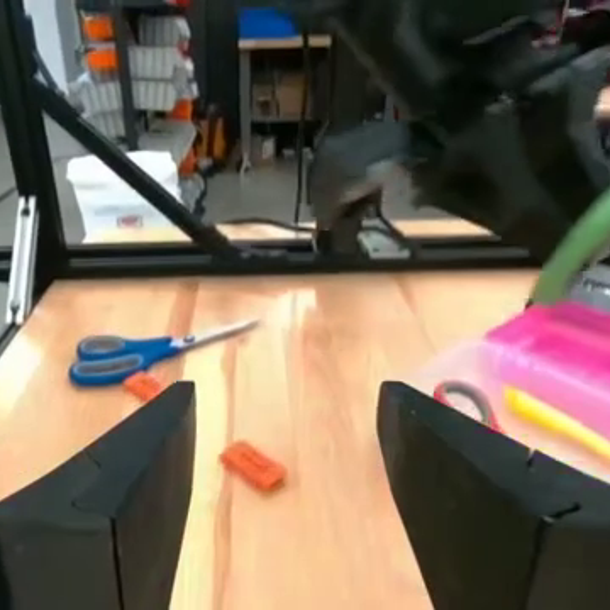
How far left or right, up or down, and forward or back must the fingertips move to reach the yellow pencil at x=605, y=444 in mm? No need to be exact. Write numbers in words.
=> Right: two hundred forty-five millimetres, then down: one hundred sixty-four millimetres, then forward: two hundred twenty-one millimetres.
